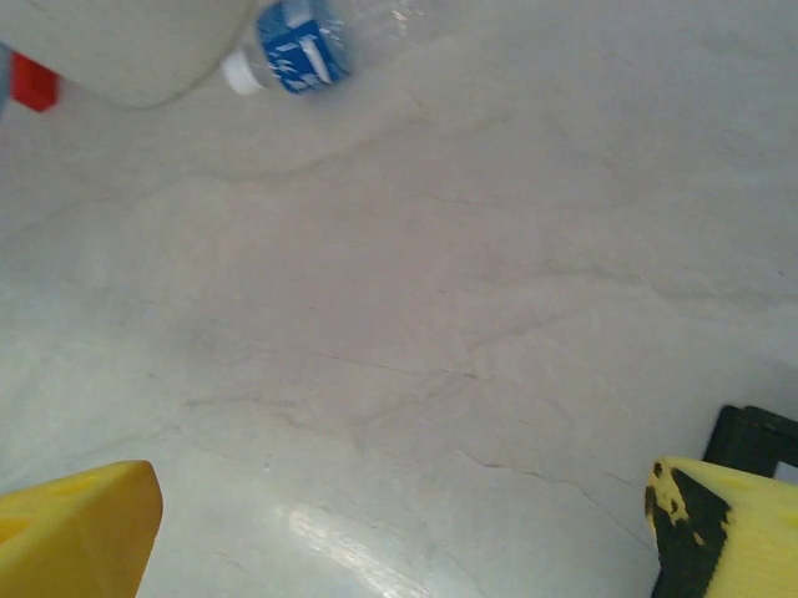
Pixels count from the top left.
sideways and vertical correction to aim the gripper at the bottle at pixel column 314, row 42? Report lengths in cm. Answer: Left 5.7 cm; up 8.4 cm
How far in front of the end effector tip, along its axis, is the bottle at pixel column 314, row 42? Report lengths in cm. Answer: 31.3 cm
